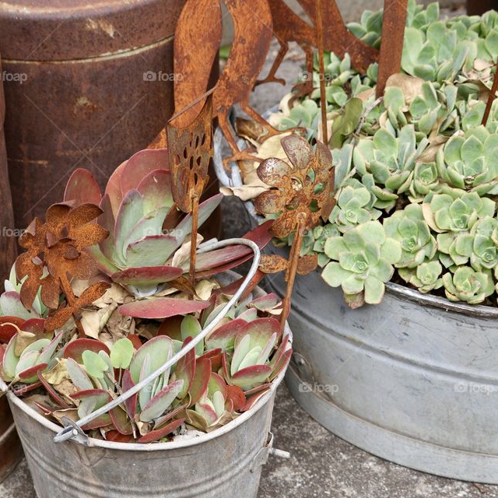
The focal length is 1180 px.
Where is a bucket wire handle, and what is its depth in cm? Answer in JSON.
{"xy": [184, 351], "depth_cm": 102.7}
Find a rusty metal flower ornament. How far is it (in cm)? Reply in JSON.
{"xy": [57, 254], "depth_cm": 107.0}
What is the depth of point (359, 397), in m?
1.302
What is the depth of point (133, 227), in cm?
113.9
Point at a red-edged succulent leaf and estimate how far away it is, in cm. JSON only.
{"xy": [161, 307], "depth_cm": 109.3}
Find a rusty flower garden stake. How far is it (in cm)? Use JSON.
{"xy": [191, 168], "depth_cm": 110.0}
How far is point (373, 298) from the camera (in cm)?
118.7
